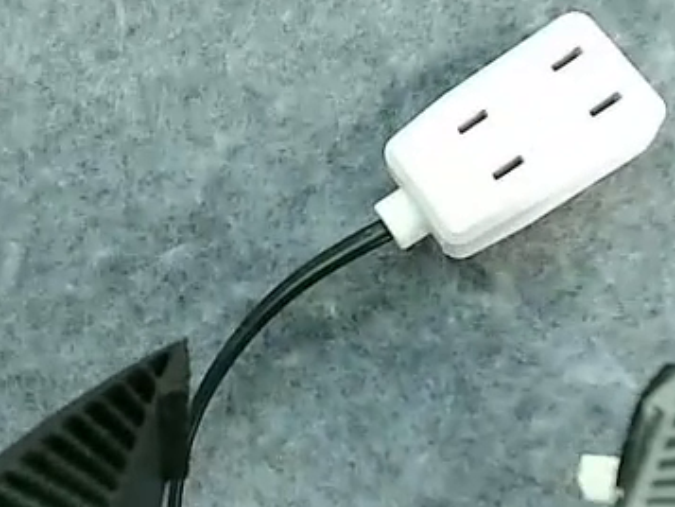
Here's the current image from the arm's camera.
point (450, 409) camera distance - 194 mm
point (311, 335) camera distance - 195 mm
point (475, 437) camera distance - 193 mm
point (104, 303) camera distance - 198 mm
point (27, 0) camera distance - 197 mm
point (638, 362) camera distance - 191 mm
